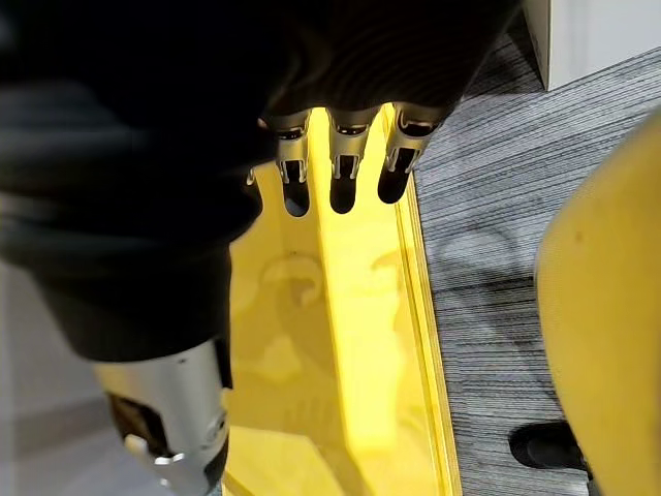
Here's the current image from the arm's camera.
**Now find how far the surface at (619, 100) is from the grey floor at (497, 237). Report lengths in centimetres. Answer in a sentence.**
The grey floor at (497, 237) and the surface at (619, 100) are 24.6 cm apart.

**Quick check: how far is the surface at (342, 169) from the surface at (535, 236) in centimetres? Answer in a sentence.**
The segment joining the surface at (342, 169) and the surface at (535, 236) has a length of 49.9 cm.

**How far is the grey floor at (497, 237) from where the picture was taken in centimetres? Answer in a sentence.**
From the viewpoint of this photo, the grey floor at (497, 237) is 54.0 cm away.

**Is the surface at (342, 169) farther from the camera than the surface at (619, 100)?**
no

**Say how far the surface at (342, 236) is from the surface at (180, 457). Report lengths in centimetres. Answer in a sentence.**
The distance separating the surface at (342, 236) and the surface at (180, 457) is roughly 39.7 cm.

